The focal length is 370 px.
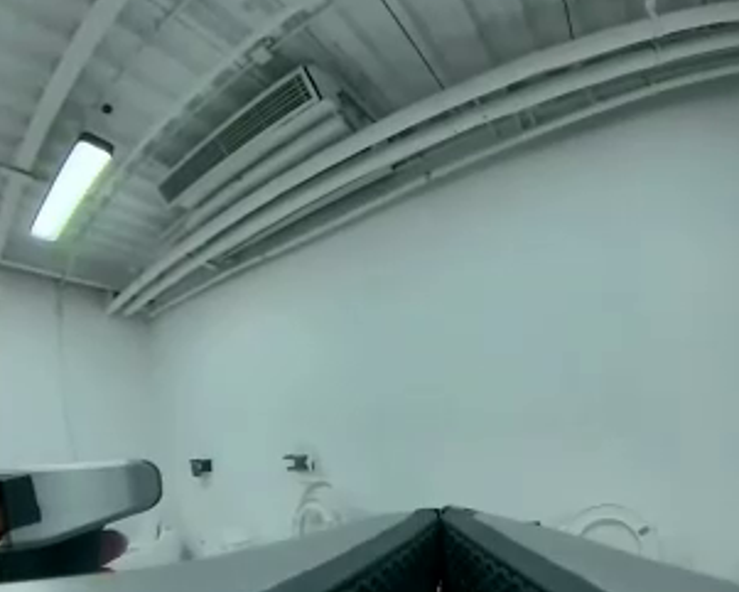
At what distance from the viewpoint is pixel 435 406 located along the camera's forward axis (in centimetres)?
176.5

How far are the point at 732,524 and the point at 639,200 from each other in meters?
1.487

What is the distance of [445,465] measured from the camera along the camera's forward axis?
1.648 meters

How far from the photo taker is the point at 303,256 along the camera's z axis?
2652 mm

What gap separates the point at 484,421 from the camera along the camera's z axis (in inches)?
62.91

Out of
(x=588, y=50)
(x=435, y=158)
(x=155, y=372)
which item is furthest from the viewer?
(x=155, y=372)

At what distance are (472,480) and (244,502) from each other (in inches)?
67.14

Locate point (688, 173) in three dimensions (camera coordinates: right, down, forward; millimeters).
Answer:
(1469, -614, 1308)

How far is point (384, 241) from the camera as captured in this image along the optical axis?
7.373 feet

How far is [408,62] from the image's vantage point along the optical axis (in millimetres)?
1779

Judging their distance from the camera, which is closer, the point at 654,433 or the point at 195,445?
the point at 654,433

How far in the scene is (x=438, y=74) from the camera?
6.064 ft

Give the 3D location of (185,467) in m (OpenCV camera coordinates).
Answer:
(-1.608, 1.423, 2.905)

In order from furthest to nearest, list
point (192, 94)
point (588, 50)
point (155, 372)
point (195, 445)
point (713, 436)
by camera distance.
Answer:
1. point (155, 372)
2. point (195, 445)
3. point (192, 94)
4. point (588, 50)
5. point (713, 436)

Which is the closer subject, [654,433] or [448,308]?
[654,433]

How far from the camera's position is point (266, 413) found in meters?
2.459

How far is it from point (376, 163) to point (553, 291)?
3.731ft

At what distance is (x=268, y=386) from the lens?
2509 mm

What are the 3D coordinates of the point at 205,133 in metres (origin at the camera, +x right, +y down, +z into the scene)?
(-0.996, -0.956, 2.101)

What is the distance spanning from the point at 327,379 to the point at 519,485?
1.249 metres

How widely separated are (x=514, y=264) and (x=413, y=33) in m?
1.256

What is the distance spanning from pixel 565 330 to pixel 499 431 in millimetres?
554

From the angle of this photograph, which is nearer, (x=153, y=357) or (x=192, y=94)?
(x=192, y=94)
